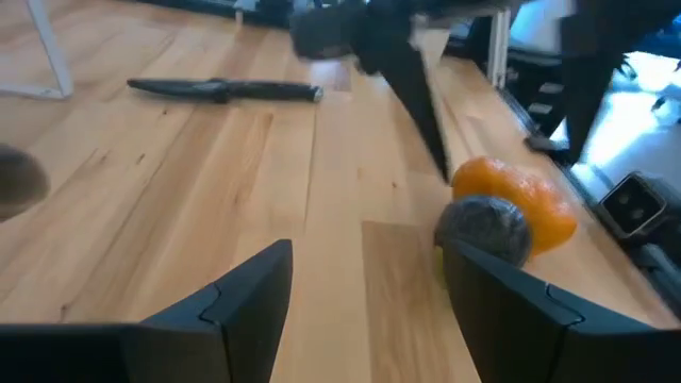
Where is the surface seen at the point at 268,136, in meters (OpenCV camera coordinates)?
(-0.071, -0.056, 0.333)

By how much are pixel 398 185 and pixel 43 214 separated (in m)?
0.262

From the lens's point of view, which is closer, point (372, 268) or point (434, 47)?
point (372, 268)

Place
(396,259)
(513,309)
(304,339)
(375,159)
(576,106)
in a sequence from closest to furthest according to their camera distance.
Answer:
(513,309) < (576,106) < (304,339) < (396,259) < (375,159)

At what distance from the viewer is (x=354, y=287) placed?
0.732 ft

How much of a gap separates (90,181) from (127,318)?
0.404 feet

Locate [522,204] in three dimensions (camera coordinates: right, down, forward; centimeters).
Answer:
(12.6, 0.7, 23.9)

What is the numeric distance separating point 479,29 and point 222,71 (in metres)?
0.442

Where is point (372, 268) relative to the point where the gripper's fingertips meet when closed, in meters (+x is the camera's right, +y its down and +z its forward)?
(0.011, 0.032, 0.127)

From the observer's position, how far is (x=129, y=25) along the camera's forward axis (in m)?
0.478

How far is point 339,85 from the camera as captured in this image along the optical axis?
1.472 feet

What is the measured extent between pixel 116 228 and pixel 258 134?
0.150m

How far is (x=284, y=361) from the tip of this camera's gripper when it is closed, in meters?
0.108

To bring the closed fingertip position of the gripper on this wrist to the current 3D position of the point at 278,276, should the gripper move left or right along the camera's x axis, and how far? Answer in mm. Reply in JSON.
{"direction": "left", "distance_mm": 26}

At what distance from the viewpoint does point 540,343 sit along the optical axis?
0.208ft

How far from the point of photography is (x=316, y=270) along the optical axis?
0.745ft

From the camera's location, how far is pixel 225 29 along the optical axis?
530mm

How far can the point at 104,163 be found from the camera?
0.266 metres

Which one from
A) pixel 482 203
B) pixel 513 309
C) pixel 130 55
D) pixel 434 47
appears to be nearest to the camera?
pixel 513 309

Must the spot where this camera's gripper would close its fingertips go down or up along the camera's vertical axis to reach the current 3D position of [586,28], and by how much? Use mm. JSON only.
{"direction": "up", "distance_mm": 95}

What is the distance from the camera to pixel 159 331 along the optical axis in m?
0.040

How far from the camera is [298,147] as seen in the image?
0.329 metres

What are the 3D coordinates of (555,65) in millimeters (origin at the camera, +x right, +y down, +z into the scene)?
(390, -237, 625)

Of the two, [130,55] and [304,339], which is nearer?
[304,339]

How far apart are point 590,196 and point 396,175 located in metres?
0.204

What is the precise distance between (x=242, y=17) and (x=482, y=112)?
41.2cm
